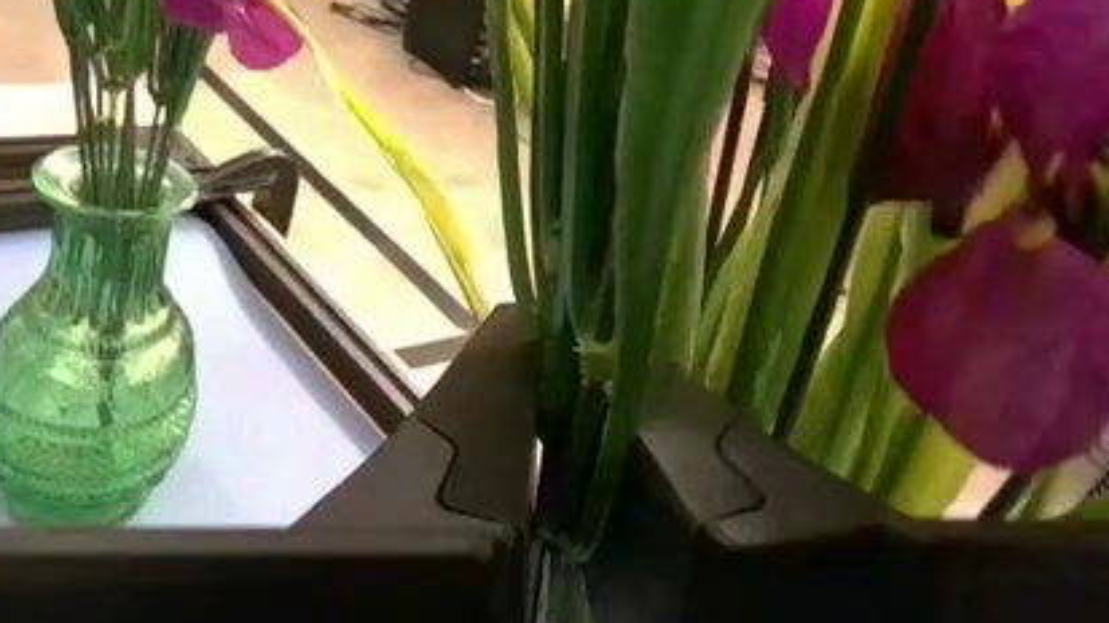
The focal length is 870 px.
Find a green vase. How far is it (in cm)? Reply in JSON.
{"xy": [87, 396], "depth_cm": 28.3}
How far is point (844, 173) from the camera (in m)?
0.10
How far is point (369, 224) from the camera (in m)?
2.31
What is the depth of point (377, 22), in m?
3.76
